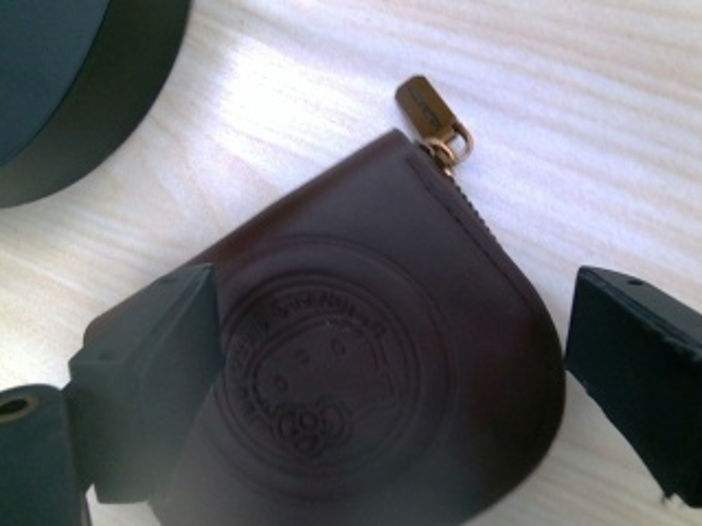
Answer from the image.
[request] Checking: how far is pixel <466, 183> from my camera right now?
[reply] 5.1 in
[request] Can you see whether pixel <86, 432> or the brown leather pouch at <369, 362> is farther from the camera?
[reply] the brown leather pouch at <369, 362>
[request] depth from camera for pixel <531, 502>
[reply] 5.2 in
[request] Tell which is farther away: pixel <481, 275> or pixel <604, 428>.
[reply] pixel <604, 428>
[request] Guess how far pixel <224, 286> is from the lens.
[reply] 4.4 in
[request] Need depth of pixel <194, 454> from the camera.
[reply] 4.6 in
